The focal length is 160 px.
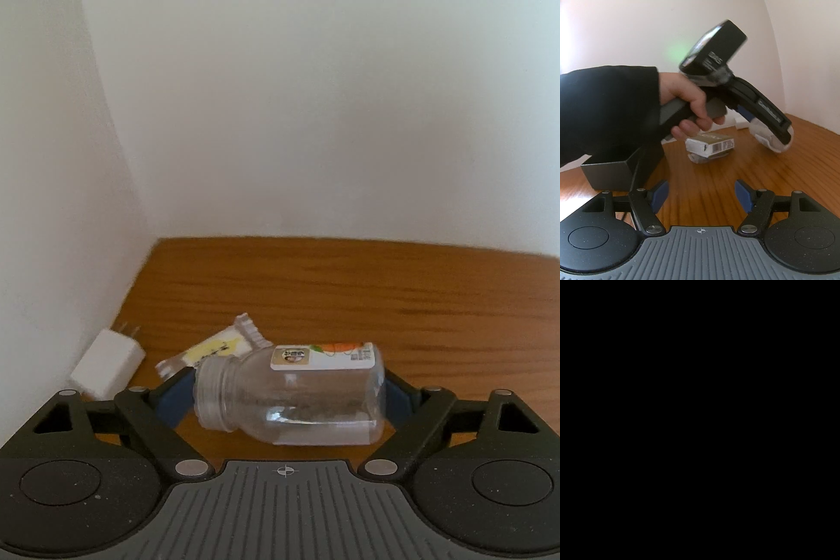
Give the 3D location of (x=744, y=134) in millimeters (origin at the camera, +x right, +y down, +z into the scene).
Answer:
(105, -13, 369)

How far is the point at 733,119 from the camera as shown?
1.399ft

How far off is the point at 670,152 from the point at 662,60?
22.0 cm

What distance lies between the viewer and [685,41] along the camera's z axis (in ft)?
1.12

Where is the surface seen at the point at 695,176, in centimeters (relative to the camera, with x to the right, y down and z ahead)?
(-0.8, 5.9, 26.2)

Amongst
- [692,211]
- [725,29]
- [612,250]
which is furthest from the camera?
[692,211]

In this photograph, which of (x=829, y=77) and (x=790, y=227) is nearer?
(x=790, y=227)

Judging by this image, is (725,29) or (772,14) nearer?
(725,29)

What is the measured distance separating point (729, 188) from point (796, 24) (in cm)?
39.4

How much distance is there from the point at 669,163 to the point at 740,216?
0.640ft

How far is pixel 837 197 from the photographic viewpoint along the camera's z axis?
0.13 m

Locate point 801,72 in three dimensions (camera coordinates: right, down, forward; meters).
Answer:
(0.251, -0.170, 0.318)

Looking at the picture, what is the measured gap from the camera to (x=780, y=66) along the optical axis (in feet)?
1.28

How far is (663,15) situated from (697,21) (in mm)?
87

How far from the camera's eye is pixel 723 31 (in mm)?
137

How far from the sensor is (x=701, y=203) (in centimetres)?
19.9

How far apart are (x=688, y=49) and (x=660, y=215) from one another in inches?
14.09

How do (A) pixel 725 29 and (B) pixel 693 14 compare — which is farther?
(B) pixel 693 14

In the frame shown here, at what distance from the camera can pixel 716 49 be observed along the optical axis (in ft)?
0.47

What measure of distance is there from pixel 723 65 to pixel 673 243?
158mm

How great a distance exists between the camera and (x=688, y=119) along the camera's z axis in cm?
19.2

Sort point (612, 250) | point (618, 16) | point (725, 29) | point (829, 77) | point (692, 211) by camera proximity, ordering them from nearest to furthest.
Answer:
1. point (612, 250)
2. point (725, 29)
3. point (692, 211)
4. point (829, 77)
5. point (618, 16)

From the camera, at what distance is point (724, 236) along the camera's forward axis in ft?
0.17
